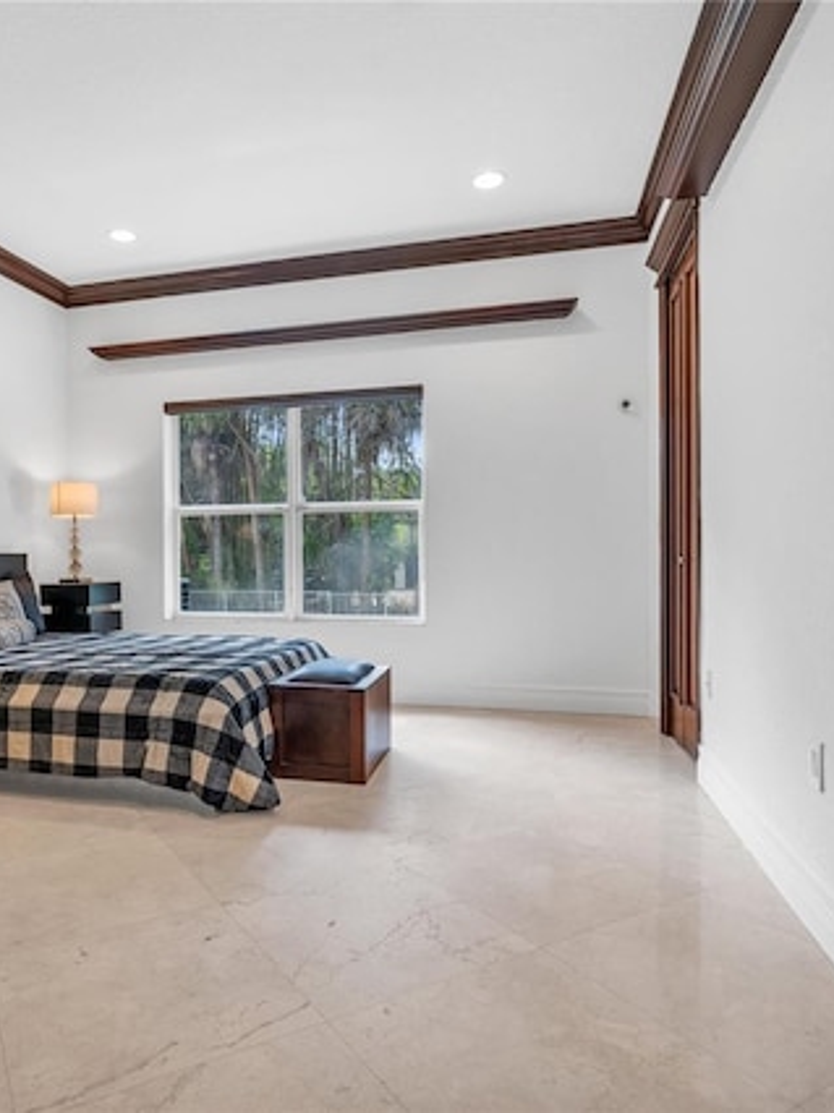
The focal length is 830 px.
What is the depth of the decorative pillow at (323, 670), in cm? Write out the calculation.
Opposite edges: (283, 680), (375, 666)
Actual span ≈ 40.3 cm
Apparent span = √((375 − 283)² + (680 − 666)²) = 93 px
Distance from the camera = focal length × actual span ÷ apparent span = 830 × 40.3 ÷ 93 = 359.7 cm
